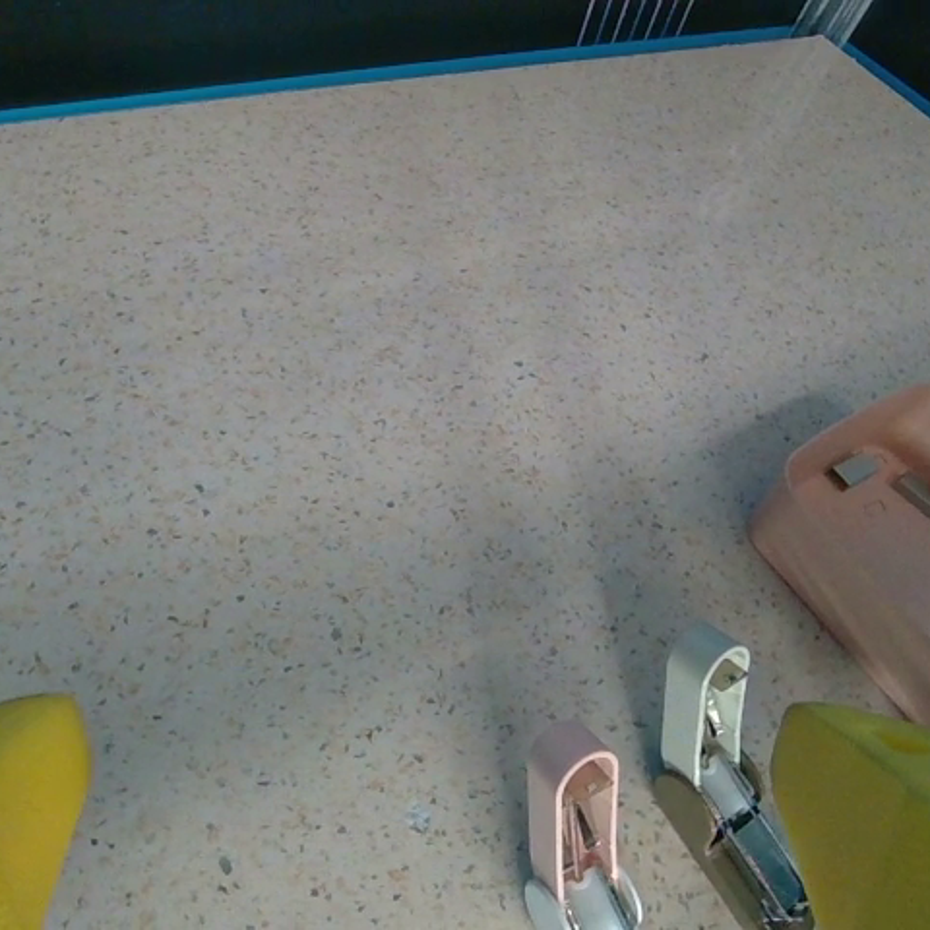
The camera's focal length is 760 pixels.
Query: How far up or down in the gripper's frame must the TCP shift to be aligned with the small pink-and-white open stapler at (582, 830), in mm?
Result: It's 128 millimeters down in the gripper's frame.
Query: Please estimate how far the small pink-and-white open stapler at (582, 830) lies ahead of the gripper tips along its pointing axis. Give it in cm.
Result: 8 centimeters more.
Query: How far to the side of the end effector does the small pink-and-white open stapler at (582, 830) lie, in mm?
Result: 47 millimeters to the right or so.
